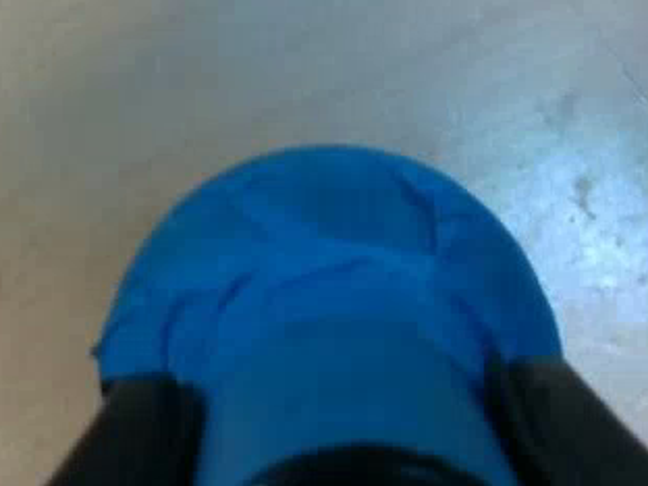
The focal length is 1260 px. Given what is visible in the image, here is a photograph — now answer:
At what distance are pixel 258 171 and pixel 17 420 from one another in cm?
12.0

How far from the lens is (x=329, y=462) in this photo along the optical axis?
8.2 centimetres

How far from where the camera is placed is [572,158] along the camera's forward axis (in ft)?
0.78

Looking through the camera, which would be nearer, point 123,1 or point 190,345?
point 190,345

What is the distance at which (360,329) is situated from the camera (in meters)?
0.11

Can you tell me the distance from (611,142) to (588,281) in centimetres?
2.7

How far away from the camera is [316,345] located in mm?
105

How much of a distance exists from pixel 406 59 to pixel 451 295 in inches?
4.64

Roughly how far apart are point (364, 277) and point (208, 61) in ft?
0.41

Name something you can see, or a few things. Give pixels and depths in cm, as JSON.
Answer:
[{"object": "blue tamper", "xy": [329, 262], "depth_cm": 12.5}]

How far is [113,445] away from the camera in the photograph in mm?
100

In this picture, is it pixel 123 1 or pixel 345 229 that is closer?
pixel 345 229

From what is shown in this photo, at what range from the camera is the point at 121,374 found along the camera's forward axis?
0.13m

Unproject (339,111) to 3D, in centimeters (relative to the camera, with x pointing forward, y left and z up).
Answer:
(23.8, -0.3, 2.5)

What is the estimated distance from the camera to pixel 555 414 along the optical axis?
10.4 cm

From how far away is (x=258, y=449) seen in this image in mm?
86

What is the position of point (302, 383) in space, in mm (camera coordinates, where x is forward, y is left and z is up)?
(96, 2, -11)

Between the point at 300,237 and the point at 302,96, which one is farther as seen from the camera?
the point at 302,96
